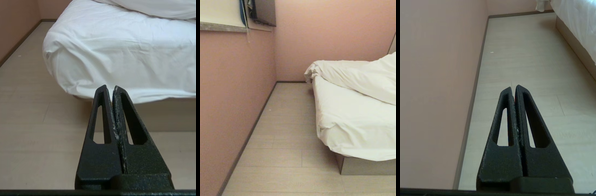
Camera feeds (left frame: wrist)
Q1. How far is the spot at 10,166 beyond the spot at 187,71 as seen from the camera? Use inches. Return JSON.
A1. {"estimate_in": 5.7}

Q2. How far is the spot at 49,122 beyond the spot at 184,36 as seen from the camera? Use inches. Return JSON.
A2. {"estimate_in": 16.2}

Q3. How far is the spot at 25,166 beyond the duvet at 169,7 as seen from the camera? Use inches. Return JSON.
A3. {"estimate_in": 6.3}

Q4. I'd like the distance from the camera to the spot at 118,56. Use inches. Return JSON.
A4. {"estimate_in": 26.1}

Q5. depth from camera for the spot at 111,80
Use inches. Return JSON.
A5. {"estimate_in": 28.3}

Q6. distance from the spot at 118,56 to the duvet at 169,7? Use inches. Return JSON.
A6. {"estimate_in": 10.7}

